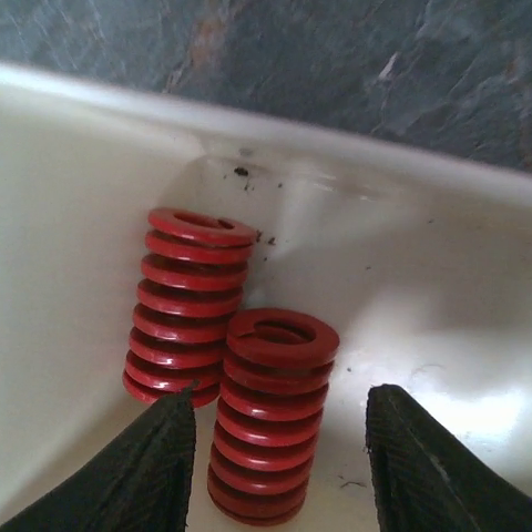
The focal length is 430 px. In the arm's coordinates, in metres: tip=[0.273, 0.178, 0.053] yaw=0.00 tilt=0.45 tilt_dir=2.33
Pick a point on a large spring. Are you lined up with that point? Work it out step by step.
Large spring: pixel (283, 349)
Going straight down, the gripper lands at: (281, 397)
Error right in the image ≈ -0.001 m
Error up in the image ≈ 0.011 m
Image right, in the arm's axes = (cos(yaw), sin(yaw)) = (cos(0.00), sin(0.00)) = (1.000, 0.000)
Image up, in the arm's axes = (-sin(yaw), cos(yaw)) = (0.000, 1.000)
Move = error right * image right + error up * image up = -0.001 * (1.000, 0.000) + 0.011 * (0.000, 1.000) = (-0.001, 0.011) m
Target = tip + move = (0.273, 0.178) + (-0.001, 0.011) = (0.272, 0.189) m
Distance to move = sqrt((-0.001)^2 + 0.011^2) = 0.011 m
Lined up (within 0.02 m)? 0.011 < 0.02, so yes
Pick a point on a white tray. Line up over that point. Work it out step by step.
White tray: pixel (467, 282)
Going straight down, the gripper lands at: (281, 397)
Error right in the image ≈ 0.042 m
Error up in the image ≈ 0.025 m
Image right, in the arm's axes = (cos(yaw), sin(yaw)) = (cos(0.00), sin(0.00)) = (1.000, 0.000)
Image up, in the arm's axes = (-sin(yaw), cos(yaw)) = (0.000, 1.000)
Move = error right * image right + error up * image up = 0.042 * (1.000, 0.000) + 0.025 * (0.000, 1.000) = (0.042, 0.025) m
Target = tip + move = (0.273, 0.178) + (0.042, 0.025) = (0.315, 0.203) m
Distance to move = sqrt(0.042^2 + 0.025^2) = 0.049 m
Lined up before the move (within 0.02 m)? 0.049 >= 0.02, so no
